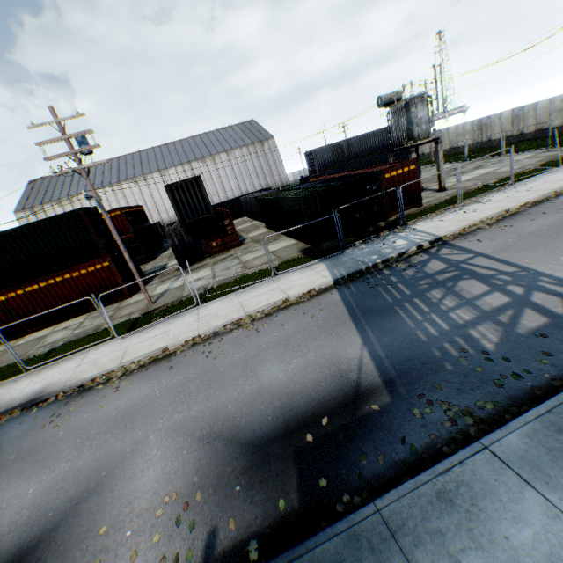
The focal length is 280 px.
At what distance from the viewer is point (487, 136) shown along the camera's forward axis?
114 ft

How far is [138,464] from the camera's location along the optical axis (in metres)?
6.04

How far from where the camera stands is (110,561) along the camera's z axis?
4434 mm

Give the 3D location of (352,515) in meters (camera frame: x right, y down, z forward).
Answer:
(0.98, 3.24, 3.89)

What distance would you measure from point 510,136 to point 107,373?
44.4m

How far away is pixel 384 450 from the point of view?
188 inches

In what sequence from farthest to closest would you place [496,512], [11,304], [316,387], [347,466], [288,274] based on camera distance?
[11,304] → [288,274] → [316,387] → [347,466] → [496,512]

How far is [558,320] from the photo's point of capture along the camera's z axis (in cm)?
629

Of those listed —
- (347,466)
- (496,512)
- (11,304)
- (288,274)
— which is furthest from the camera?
(11,304)

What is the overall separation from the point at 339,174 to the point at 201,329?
19.8 metres

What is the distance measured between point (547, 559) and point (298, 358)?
5376 millimetres

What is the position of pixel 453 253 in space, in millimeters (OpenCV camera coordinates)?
(6682, -1077, 10938)

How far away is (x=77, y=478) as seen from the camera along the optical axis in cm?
614

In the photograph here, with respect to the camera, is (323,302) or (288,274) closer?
(323,302)

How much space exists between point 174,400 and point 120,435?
140 cm

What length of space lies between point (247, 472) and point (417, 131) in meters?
21.5

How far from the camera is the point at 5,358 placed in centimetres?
1448

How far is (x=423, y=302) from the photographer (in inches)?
335

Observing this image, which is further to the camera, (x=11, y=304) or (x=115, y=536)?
(x=11, y=304)

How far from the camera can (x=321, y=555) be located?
359cm

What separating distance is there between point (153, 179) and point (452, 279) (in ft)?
181

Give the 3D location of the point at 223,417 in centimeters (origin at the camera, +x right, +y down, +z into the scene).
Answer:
(-136, 317, 657)

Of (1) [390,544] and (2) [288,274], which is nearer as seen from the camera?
(1) [390,544]
